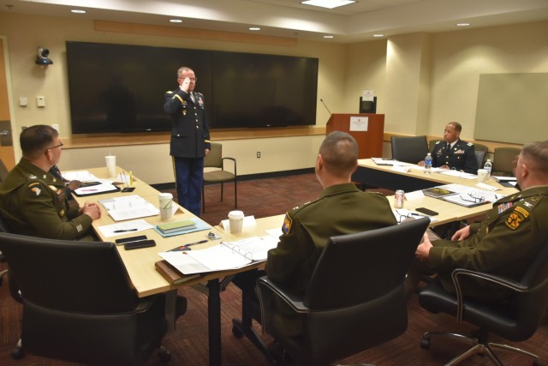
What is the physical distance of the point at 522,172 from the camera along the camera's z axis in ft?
6.32

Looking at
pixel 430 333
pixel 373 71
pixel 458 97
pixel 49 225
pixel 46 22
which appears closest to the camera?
pixel 49 225

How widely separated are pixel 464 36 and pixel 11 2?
5624 mm

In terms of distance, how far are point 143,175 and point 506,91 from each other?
502 cm

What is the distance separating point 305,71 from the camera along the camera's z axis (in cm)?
706

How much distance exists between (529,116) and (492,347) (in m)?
4.10

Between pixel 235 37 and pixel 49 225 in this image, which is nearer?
pixel 49 225

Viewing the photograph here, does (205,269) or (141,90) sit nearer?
(205,269)

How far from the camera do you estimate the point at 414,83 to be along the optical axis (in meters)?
6.27

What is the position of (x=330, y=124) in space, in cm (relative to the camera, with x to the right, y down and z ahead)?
(89, -92, 666)

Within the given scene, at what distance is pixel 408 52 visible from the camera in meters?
6.30

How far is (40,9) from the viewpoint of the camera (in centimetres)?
473

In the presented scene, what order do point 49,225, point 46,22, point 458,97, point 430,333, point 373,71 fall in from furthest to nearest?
1. point 373,71
2. point 458,97
3. point 46,22
4. point 430,333
5. point 49,225

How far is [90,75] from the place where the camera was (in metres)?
5.33

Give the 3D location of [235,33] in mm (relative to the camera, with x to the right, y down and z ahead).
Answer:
(-572, -2251, 6312)

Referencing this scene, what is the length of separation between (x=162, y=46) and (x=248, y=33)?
1396 millimetres

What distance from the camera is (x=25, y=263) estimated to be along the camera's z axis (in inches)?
56.6

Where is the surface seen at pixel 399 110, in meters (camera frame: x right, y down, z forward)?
(1.96, -1.14, 6.56)

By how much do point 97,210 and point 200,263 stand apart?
37.8 inches

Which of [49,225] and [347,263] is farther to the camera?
[49,225]

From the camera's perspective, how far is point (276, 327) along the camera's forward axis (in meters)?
1.70

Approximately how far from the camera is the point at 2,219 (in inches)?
77.0

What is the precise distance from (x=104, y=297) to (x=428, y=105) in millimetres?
6025
